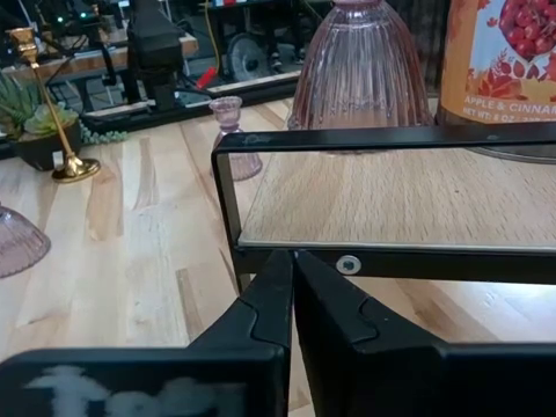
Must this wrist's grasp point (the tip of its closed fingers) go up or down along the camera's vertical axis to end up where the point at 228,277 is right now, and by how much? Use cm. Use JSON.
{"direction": "down", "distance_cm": 4.1}

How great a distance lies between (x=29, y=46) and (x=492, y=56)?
0.497 metres

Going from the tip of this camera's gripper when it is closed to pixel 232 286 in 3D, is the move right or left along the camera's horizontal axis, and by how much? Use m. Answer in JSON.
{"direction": "left", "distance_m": 0.044}

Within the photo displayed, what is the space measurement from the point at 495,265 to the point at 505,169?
0.164ft

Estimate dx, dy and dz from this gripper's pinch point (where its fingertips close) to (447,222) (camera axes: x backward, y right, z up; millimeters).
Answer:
(-8, 46, 14)

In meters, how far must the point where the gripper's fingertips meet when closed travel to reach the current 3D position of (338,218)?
0.025

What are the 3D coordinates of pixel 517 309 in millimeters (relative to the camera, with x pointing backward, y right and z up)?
(-265, 165, -70)

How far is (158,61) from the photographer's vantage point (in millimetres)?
616

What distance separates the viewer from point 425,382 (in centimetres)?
4.1

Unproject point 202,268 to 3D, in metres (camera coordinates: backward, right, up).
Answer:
(-0.333, -0.068, -0.053)

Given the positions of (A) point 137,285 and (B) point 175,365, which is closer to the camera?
(B) point 175,365

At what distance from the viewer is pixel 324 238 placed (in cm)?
11.7

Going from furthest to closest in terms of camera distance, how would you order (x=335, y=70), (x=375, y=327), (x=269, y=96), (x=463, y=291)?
(x=269, y=96), (x=463, y=291), (x=335, y=70), (x=375, y=327)

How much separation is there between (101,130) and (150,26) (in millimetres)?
198

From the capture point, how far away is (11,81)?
0.529 m

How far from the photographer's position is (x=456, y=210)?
122mm

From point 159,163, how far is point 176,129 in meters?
0.144

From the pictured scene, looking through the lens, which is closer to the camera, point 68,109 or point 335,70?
point 335,70

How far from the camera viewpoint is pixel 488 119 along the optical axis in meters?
0.144

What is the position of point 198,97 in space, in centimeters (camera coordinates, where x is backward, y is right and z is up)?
(-71.4, -15.4, 21.3)

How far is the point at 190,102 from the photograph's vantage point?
2.291 ft

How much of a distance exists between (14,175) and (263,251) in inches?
23.51

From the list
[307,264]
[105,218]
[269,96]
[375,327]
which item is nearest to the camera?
[375,327]

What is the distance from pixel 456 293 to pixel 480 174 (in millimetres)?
173

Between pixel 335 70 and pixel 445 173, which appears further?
pixel 335 70

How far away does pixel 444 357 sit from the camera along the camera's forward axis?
3.7 centimetres

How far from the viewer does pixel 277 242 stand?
0.117 m
